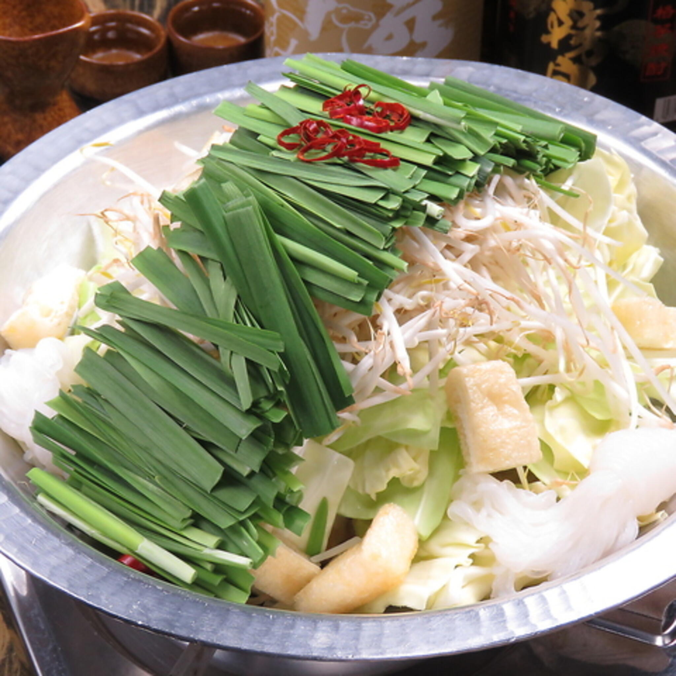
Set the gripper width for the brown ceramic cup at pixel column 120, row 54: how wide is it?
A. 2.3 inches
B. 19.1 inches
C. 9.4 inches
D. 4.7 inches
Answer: A
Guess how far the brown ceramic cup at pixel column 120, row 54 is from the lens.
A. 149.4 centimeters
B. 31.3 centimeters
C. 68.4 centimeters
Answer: C
